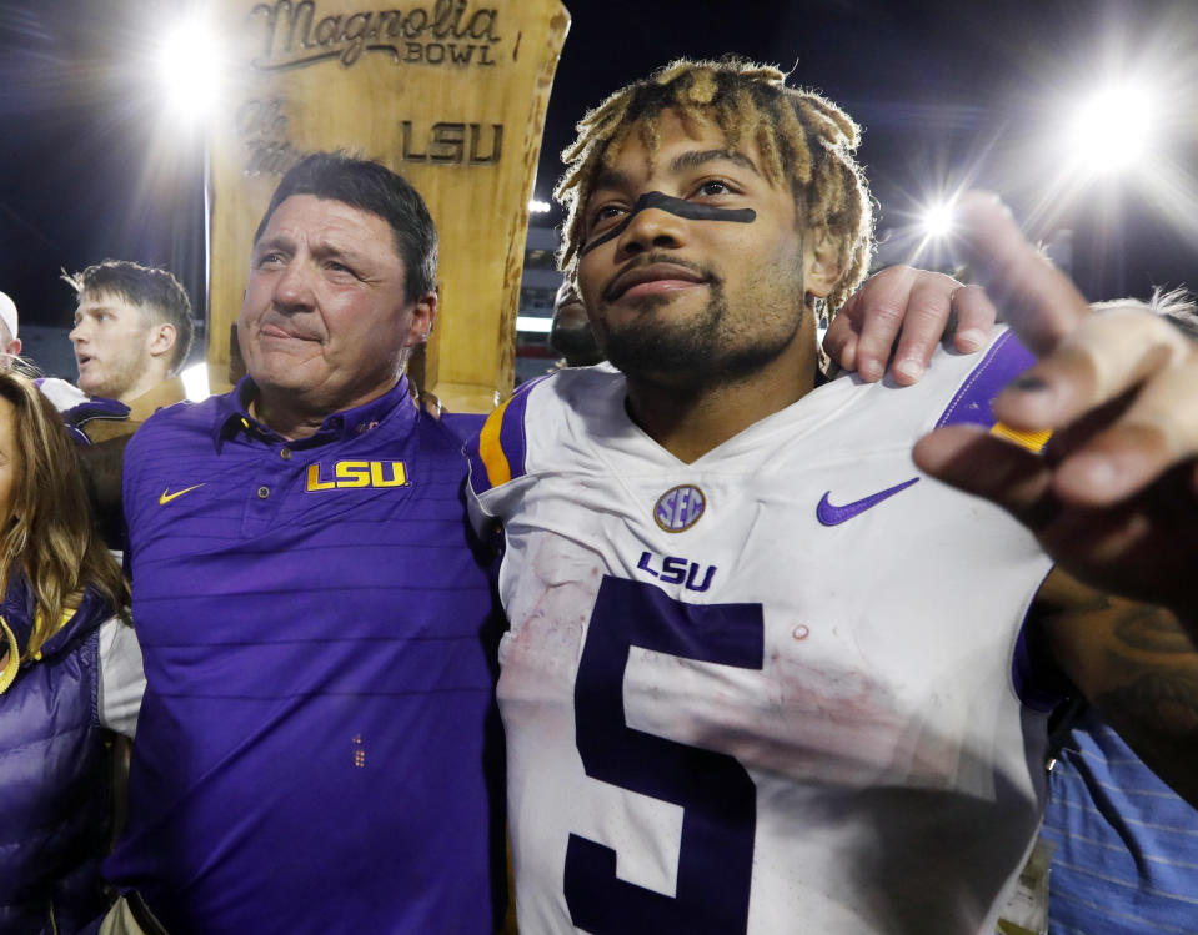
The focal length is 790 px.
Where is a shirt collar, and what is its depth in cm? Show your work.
Position in the image: (329, 428)
Edge pixels: (216, 421), (416, 413)
Apparent size = √((416 - 216)² + (421 - 413)²) = 200 px
Actual size ≈ 21.3 cm
Distance = focal length · actual size / apparent size = 790 · 21.3 / 200 = 84.1 cm
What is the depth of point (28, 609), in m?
0.761
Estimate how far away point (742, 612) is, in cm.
55.1
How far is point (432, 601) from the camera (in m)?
0.736
